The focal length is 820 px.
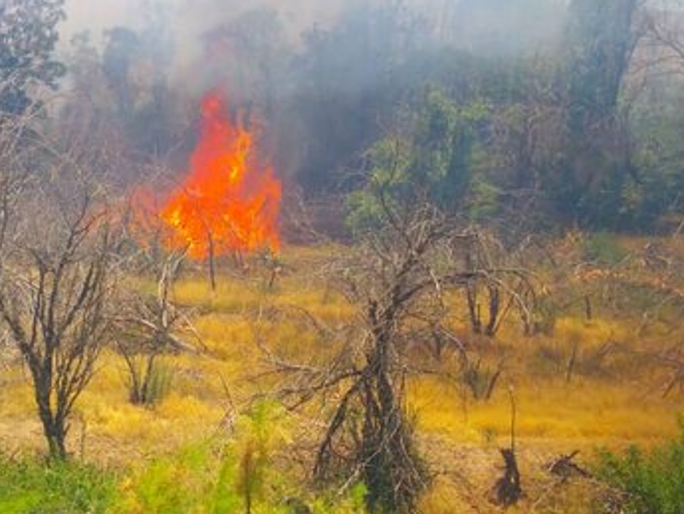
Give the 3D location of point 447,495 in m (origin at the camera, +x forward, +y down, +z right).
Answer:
(9.05, 2.59, 1.13)

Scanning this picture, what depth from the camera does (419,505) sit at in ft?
28.1

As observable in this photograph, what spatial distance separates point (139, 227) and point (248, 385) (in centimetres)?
844

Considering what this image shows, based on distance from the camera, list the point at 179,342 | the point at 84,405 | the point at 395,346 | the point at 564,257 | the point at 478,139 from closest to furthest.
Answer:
the point at 395,346 < the point at 84,405 < the point at 179,342 < the point at 564,257 < the point at 478,139

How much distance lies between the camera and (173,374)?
513 inches

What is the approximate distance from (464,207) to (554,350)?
8.42 m

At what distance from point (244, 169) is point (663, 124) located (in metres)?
17.8

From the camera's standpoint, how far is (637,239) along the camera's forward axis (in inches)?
1188

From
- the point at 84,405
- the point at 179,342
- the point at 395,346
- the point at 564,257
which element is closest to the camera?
the point at 395,346

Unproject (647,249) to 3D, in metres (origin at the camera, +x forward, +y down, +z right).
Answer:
(21.79, -0.17, 7.62)

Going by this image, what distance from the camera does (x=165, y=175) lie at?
103ft

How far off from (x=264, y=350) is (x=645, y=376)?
8258 mm

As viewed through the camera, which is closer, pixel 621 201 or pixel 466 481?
pixel 466 481

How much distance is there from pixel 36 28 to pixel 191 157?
29.5ft

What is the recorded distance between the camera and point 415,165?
2754 centimetres

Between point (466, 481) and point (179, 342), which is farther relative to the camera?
point (179, 342)

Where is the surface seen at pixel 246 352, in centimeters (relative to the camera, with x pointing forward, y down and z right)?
(1525, 178, -179)

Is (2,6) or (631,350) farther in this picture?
(2,6)

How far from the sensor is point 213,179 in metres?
35.6

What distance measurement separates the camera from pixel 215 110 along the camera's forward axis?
40.6 meters

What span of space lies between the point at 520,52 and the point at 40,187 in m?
32.9

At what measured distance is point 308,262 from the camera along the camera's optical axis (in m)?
24.2

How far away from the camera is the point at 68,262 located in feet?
27.8
